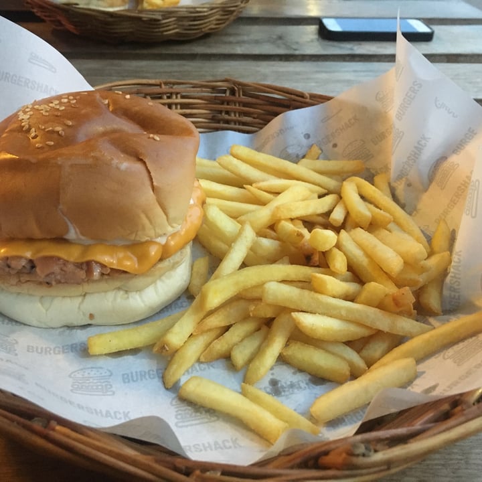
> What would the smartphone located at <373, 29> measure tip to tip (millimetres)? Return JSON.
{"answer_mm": 120}
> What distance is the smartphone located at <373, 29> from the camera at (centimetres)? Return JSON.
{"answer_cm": 83.0}
